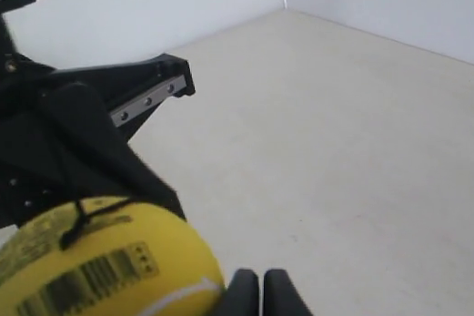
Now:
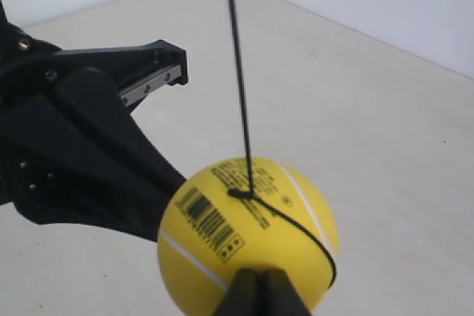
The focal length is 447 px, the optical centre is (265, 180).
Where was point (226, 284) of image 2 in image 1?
moved
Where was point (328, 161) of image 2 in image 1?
[403, 191]
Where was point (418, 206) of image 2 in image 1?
out of view
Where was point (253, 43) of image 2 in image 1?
[318, 72]
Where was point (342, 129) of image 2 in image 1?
[417, 156]
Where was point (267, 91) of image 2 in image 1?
[333, 120]
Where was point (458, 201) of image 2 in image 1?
out of view
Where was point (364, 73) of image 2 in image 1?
[439, 95]
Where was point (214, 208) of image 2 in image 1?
moved
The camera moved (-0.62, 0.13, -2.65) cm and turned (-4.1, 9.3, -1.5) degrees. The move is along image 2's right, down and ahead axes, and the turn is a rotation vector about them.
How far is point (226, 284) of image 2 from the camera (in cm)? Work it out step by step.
Same point in image 1: it moved, so can't triangulate
Estimated depth ≈ 11.6 cm
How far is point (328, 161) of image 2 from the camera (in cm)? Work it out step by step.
Same point in image 1: (403, 191)
Lens distortion: small
Corrected for the turn = (403, 191) rotated by (4.1, -9.3, 1.5) degrees = (327, 162)
Parallax in x = 327 - 328 = -1 px, too small to triangulate
Estimated depth ≈ 50.3 cm
